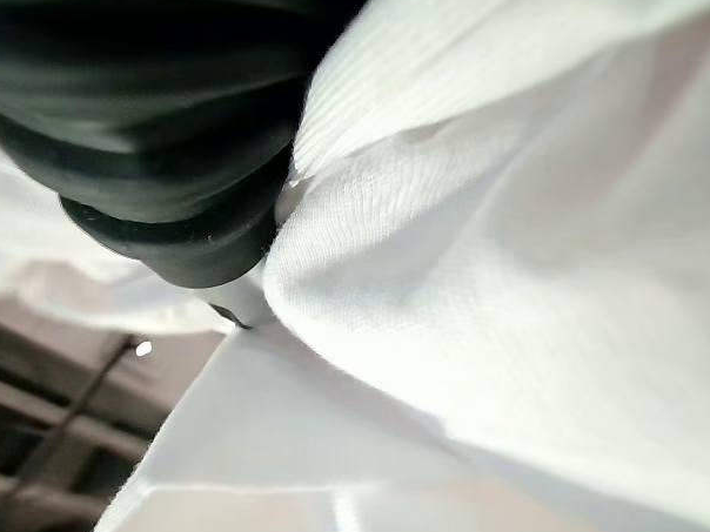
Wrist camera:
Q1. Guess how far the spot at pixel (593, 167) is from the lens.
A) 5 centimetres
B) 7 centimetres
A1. B) 7 centimetres

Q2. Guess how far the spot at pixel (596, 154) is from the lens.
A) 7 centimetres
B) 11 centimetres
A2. A) 7 centimetres

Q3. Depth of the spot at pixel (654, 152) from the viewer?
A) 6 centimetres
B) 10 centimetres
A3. A) 6 centimetres

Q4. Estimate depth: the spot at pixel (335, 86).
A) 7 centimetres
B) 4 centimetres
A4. A) 7 centimetres

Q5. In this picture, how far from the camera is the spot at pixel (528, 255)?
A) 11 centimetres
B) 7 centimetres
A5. B) 7 centimetres

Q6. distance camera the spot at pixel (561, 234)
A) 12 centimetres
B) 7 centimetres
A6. B) 7 centimetres

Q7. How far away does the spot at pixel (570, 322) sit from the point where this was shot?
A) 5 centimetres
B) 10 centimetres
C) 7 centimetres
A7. C) 7 centimetres

